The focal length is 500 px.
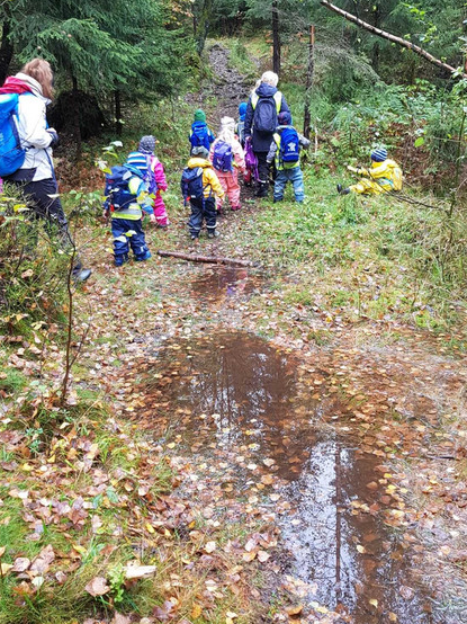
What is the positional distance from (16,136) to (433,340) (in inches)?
220

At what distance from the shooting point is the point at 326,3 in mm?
11571

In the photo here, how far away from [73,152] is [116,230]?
16.4ft

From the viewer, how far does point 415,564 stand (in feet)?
11.4

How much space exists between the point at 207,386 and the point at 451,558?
2744mm

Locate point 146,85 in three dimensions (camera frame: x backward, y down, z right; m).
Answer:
(-11.96, -5.57, -2.13)

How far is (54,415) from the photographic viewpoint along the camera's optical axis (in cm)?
418

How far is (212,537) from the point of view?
3593mm

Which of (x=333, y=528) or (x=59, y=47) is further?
(x=59, y=47)

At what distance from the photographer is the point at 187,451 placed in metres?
4.49

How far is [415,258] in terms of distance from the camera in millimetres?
7995

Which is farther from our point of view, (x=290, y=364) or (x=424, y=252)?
(x=424, y=252)

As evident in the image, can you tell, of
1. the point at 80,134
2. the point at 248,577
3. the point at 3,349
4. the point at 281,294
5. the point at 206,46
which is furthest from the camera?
the point at 206,46

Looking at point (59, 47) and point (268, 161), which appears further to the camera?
point (268, 161)

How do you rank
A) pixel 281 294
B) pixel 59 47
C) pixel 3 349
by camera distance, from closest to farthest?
pixel 3 349
pixel 281 294
pixel 59 47

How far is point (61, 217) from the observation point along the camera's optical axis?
20.7 feet

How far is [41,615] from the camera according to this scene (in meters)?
2.62

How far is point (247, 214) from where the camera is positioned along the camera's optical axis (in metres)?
11.5

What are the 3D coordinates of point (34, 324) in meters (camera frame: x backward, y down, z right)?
(-5.35, 0.14, -2.19)

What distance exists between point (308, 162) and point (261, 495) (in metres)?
11.6

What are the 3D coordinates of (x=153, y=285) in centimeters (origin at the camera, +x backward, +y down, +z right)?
(-793, -43, -129)

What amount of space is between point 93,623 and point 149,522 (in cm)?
86

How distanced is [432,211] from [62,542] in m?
7.83
